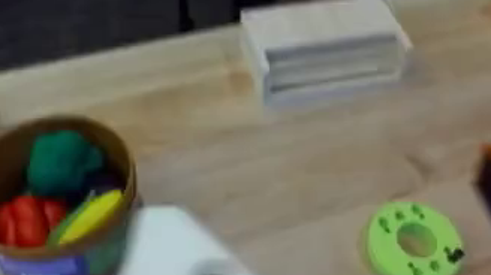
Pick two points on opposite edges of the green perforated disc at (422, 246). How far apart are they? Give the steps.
True size ≈ 9.1 cm
Edges: (366, 246), (463, 246)
Size in the image = 463 - 366 = 97 px
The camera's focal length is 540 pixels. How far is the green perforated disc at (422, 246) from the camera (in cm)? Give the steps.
Depth = focal length × true size / size in the image = 540 × 9.1 / 97 = 50.7 cm
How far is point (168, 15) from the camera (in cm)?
217.3
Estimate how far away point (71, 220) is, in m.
0.448
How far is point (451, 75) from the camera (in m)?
0.687
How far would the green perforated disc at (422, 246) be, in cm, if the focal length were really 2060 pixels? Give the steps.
Depth = focal length × true size / size in the image = 2060 × 9.1 / 97 = 193.3 cm
